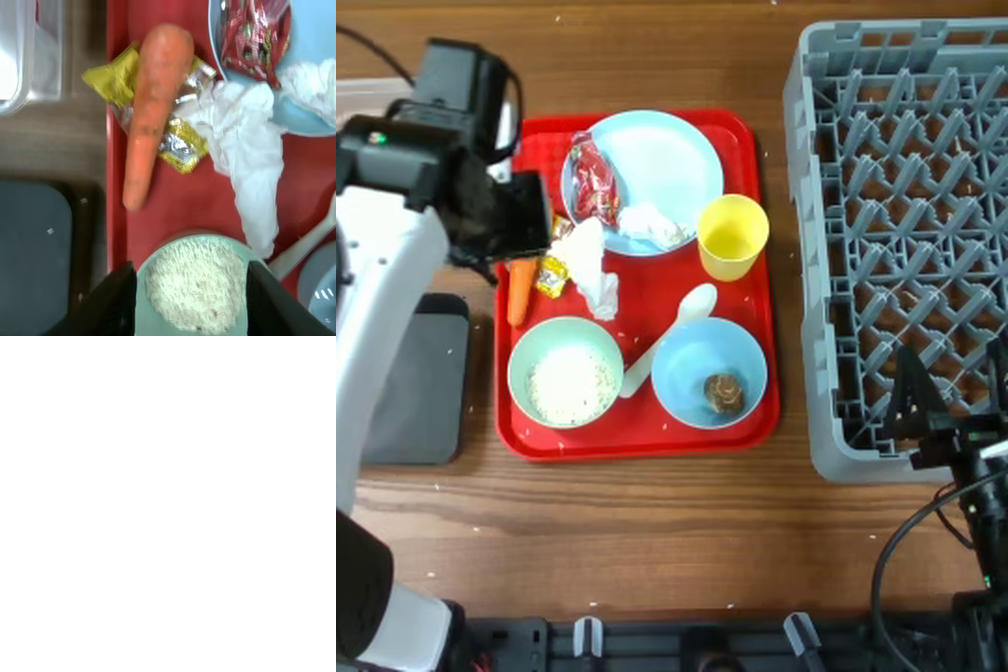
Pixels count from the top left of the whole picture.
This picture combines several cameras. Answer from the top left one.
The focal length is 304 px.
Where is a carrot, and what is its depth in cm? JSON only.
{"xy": [151, 112], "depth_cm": 22.7}
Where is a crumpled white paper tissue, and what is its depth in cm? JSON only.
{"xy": [254, 177], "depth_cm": 20.4}
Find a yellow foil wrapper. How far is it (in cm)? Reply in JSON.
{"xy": [111, 79], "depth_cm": 22.6}
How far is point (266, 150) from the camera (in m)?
0.208
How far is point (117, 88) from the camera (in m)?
0.233
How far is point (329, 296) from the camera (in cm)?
29.9
